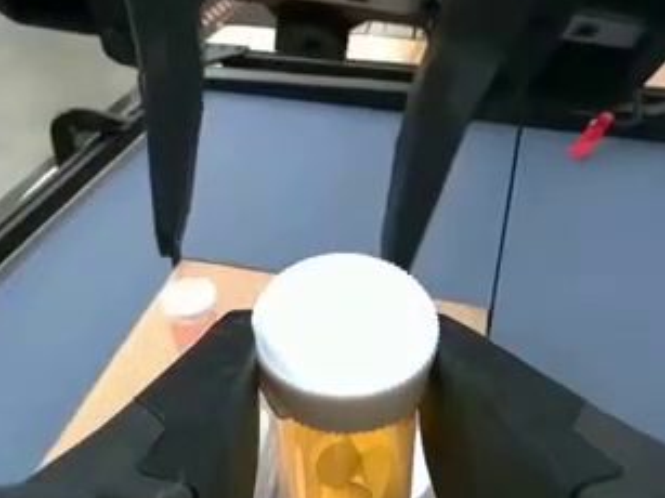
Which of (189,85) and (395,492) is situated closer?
(395,492)

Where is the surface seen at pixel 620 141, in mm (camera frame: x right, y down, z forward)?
(253, -96, 640)

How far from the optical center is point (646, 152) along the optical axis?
62.5cm

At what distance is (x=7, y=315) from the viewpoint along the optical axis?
48.5 cm

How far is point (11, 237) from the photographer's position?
54.4 cm

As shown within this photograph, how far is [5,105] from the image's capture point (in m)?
2.593

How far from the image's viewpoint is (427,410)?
0.094 m

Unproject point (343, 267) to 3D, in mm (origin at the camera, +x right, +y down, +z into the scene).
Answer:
(1, 3, 104)

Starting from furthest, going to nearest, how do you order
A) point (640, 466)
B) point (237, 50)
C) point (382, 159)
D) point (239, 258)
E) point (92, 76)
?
1. point (92, 76)
2. point (237, 50)
3. point (382, 159)
4. point (239, 258)
5. point (640, 466)

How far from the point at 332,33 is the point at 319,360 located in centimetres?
12.9

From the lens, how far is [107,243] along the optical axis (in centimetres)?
54.5

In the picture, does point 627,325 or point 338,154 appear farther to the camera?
point 338,154

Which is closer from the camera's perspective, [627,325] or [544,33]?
[544,33]

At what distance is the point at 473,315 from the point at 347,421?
335 mm

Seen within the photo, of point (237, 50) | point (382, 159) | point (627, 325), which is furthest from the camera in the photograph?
point (237, 50)

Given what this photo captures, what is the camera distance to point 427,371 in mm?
92

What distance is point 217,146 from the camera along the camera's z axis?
25.99 inches

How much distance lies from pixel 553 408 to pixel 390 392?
2.1 centimetres

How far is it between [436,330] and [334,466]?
0.077 ft

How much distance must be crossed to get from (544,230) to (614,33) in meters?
0.373

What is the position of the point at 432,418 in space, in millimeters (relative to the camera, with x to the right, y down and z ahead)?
(13, 22, 93)

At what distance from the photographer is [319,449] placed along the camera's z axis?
0.096 m

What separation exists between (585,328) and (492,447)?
0.416 m
